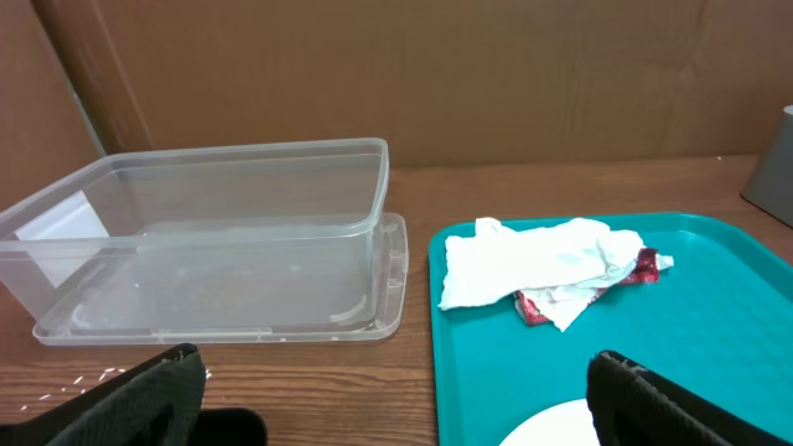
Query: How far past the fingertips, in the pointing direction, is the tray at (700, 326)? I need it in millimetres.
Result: around 168 millimetres
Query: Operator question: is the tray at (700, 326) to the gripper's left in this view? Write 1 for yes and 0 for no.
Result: 0
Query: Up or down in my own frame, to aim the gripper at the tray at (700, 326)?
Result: down
